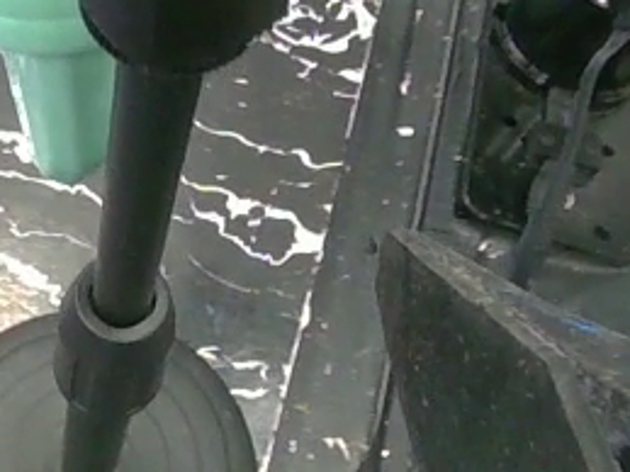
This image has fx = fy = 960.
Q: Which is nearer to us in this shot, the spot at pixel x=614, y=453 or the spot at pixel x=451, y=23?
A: The spot at pixel x=614, y=453
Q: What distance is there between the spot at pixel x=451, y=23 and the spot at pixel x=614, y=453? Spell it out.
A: Thirty-eight centimetres
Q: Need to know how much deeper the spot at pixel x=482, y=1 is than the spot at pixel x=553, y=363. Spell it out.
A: Thirty-six centimetres
